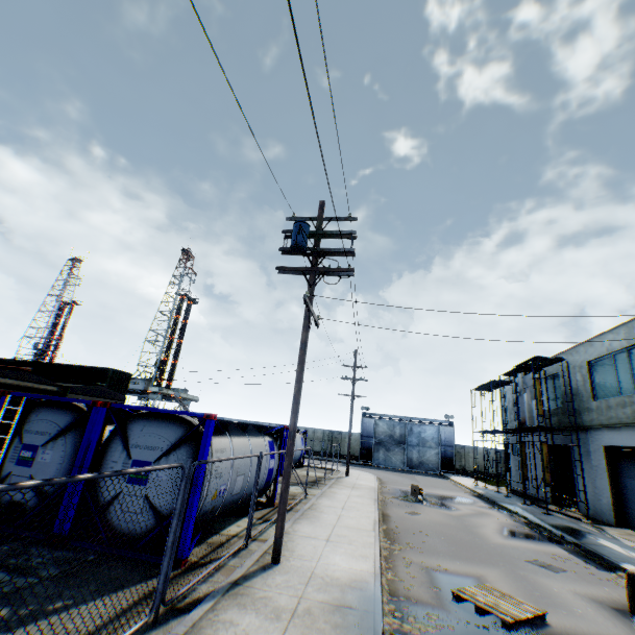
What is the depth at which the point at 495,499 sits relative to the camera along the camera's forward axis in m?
22.0

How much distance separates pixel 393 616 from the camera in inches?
245

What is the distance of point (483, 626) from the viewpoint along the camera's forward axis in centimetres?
629

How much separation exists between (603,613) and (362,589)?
5.59 meters

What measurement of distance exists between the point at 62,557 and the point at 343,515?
9108 millimetres

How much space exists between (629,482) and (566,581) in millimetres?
12135

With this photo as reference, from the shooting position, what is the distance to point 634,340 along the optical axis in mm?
16446

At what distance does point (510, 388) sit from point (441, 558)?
26.4 meters

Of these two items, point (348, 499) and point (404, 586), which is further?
point (348, 499)

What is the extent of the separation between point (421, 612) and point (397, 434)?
38.4 m

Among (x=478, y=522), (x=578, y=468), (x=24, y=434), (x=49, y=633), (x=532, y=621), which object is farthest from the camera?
(x=578, y=468)

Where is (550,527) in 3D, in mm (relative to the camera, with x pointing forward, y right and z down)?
(15182, 10637, 9590)

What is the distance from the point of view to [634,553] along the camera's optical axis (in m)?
12.2

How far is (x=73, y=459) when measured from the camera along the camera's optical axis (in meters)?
8.17

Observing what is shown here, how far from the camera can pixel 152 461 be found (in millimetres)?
7689

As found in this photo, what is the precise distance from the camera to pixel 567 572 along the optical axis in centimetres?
982

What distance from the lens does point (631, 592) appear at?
761 centimetres

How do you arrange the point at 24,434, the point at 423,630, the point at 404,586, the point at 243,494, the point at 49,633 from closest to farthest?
the point at 49,633, the point at 423,630, the point at 404,586, the point at 24,434, the point at 243,494

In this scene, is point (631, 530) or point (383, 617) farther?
point (631, 530)

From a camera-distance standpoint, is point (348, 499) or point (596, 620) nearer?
point (596, 620)

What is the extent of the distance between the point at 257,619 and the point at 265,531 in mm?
4812

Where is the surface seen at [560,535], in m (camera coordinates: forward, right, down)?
(13.93, 10.20, 9.15)

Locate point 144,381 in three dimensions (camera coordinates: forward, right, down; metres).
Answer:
(55.10, -28.31, 10.48)
